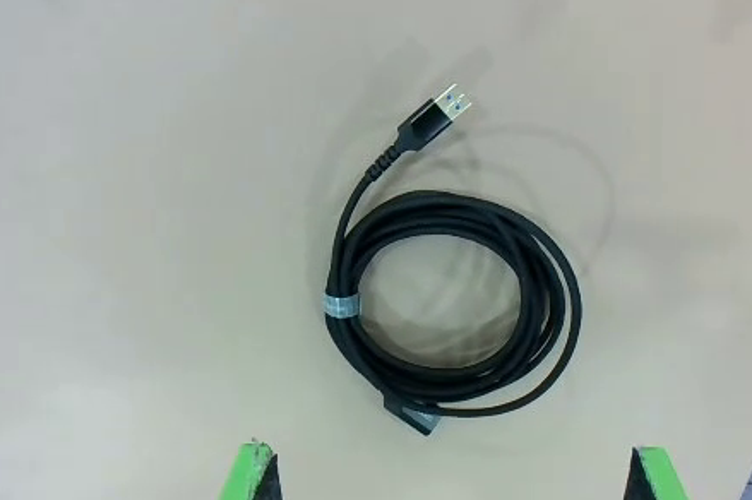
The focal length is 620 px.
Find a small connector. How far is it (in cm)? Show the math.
Location: (435, 115)
Edge pixels: (395, 148), (462, 93)
Span in pixels = √((462 − 395)² + (148 − 93)²) = 87 px
True span ≈ 3.9 cm
Depth = focal length × true span ÷ span in pixels = 620 × 3.9 ÷ 87 = 27.8 cm
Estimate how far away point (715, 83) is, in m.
0.29
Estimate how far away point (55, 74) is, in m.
0.26
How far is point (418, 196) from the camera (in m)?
0.29
